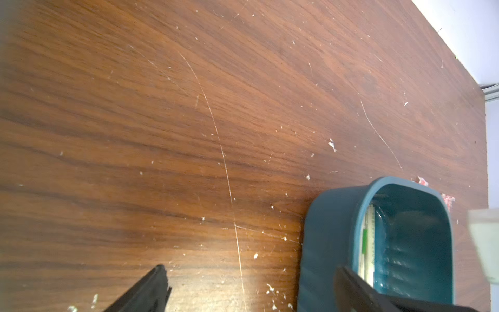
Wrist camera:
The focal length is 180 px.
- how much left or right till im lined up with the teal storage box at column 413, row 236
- right 0.189 metres
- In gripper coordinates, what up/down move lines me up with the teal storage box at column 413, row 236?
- down 0.069 metres
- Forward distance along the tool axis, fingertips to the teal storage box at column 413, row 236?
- 0.084 metres
